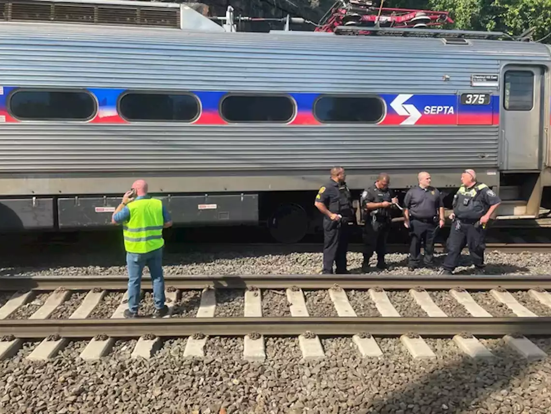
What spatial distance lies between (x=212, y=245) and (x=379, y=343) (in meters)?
4.33

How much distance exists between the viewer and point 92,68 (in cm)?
722

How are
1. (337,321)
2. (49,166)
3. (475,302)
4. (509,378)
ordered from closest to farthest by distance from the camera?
1. (509,378)
2. (337,321)
3. (475,302)
4. (49,166)

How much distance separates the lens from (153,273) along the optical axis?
5.58 meters

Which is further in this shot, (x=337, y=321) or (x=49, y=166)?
(x=49, y=166)

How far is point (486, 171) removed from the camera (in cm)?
842

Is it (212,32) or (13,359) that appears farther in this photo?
(212,32)

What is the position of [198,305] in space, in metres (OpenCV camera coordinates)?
(-0.89, 1.13, 5.87)

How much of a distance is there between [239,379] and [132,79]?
191 inches

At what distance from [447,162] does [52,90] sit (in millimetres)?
6100

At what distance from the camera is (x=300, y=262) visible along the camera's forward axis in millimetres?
7734

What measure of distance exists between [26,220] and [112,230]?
4.86ft

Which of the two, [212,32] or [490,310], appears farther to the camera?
[212,32]

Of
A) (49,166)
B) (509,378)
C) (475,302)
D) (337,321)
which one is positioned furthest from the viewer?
(49,166)

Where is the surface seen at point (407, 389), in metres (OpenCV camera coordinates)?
(1.03, 1.43, 4.01)

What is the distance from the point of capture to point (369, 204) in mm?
7313

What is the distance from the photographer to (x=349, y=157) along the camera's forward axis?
8.00m

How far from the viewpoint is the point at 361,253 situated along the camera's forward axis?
8.45 metres

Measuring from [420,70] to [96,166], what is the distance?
16.9 ft

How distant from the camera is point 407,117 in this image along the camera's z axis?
8050mm

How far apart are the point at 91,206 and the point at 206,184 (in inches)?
66.8

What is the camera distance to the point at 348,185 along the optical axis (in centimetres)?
800

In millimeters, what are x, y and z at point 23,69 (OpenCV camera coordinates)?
(-3468, -1891, 7012)
